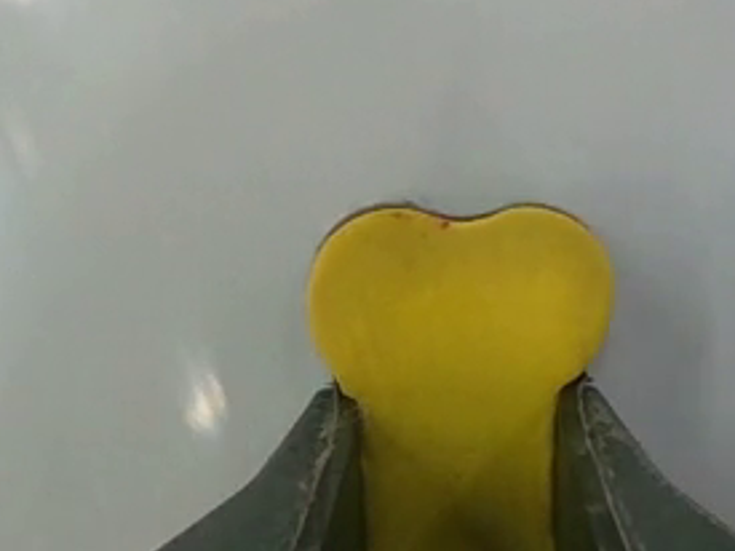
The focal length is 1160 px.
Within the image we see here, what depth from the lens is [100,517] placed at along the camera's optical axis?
159 mm

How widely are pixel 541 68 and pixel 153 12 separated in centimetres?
4.9

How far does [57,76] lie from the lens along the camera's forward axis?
0.149 m

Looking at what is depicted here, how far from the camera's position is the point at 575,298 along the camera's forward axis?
136mm

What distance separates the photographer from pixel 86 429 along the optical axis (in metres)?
0.158

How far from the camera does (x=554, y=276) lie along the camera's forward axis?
136 millimetres

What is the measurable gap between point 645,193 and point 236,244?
5.5 centimetres

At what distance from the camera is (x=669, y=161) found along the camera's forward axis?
15.3 centimetres

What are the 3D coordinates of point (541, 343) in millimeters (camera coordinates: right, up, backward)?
(21, -8, -137)

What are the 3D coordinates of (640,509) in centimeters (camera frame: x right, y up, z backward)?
(2.4, -2.0, -9.9)

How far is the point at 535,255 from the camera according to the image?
13.6cm

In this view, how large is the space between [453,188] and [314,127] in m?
0.020

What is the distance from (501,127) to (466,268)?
24 millimetres

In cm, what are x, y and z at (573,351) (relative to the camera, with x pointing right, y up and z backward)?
(2.5, -0.9, -13.7)

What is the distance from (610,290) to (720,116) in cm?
3.3

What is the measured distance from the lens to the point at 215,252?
6.02 inches

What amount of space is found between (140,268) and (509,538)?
0.193 feet

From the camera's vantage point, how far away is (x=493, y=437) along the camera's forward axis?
0.458 feet
